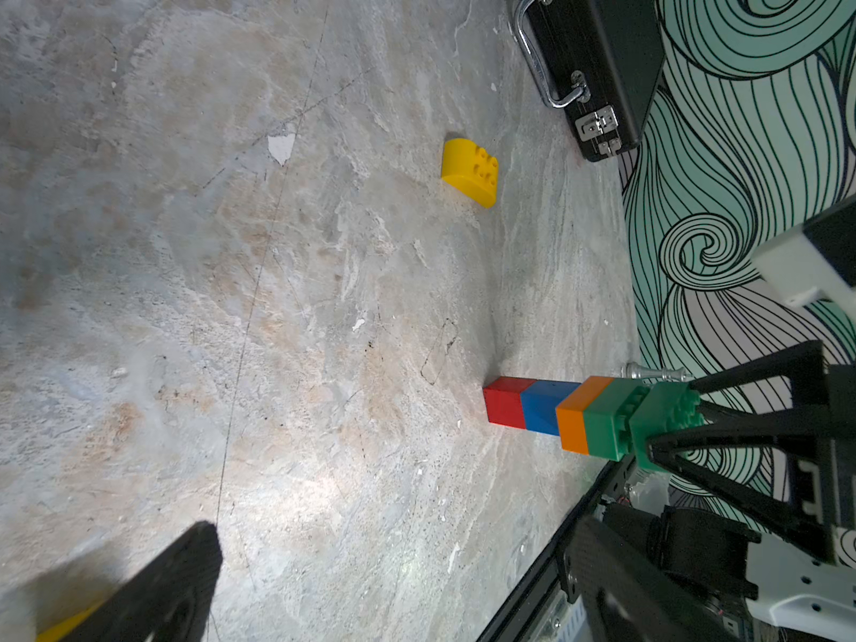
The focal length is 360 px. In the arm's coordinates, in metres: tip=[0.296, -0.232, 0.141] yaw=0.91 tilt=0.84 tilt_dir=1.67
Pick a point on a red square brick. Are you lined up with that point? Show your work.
Red square brick: at (504, 406)
Going straight down, the gripper lands at: (244, 440)
Offset right in the picture ≈ 0.218 m
Offset up in the picture ≈ 0.000 m
Picture right, in the arm's axes = (cos(yaw), sin(yaw)) = (cos(0.91), sin(0.91)) = (0.614, 0.790)
Picture up, in the arm's axes = (-sin(yaw), cos(yaw)) = (-0.790, 0.614)
Move = offset right · picture right + offset up · picture up = 0.218 · (0.614, 0.790) + 0.000 · (-0.790, 0.614) = (0.134, 0.172) m
New position = tip + move = (0.296, -0.232) + (0.134, 0.172) = (0.430, -0.060) m
Distance to move = √(0.134² + 0.172²) = 0.218 m
Lined up (within 0.02 m)? 0.218 ≥ 0.02, so no
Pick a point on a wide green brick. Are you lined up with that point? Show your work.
Wide green brick: at (607, 431)
Going straight down, the gripper lands at: (244, 440)
Offset right in the picture ≈ 0.203 m
Offset up in the picture ≈ -0.005 m (as if seen from straight overhead; perspective puts the point's pixel above the landing spot)
Picture right, in the arm's axes = (cos(yaw), sin(yaw)) = (cos(0.91), sin(0.91)) = (0.614, 0.790)
Picture up, in the arm's axes = (-sin(yaw), cos(yaw)) = (-0.790, 0.614)
Move = offset right · picture right + offset up · picture up = 0.203 · (0.614, 0.790) + (-0.005) · (-0.790, 0.614) = (0.129, 0.157) m
New position = tip + move = (0.296, -0.232) + (0.129, 0.157) = (0.425, -0.075) m
Distance to move = √(0.129² + 0.157²) = 0.203 m
Lined up (within 0.02 m)? 0.203 ≥ 0.02, so no
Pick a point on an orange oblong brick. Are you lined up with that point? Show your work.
Orange oblong brick: at (571, 409)
Going straight down, the gripper lands at: (244, 440)
Offset right in the picture ≈ 0.200 m
Offset up in the picture ≈ 0.006 m
Picture right, in the arm's axes = (cos(yaw), sin(yaw)) = (cos(0.91), sin(0.91)) = (0.614, 0.790)
Picture up, in the arm's axes = (-sin(yaw), cos(yaw)) = (-0.790, 0.614)
Move = offset right · picture right + offset up · picture up = 0.200 · (0.614, 0.790) + 0.006 · (-0.790, 0.614) = (0.118, 0.162) m
New position = tip + move = (0.296, -0.232) + (0.118, 0.162) = (0.414, -0.070) m
Distance to move = √(0.118² + 0.162²) = 0.200 m
Lined up (within 0.02 m)? 0.200 ≥ 0.02, so no
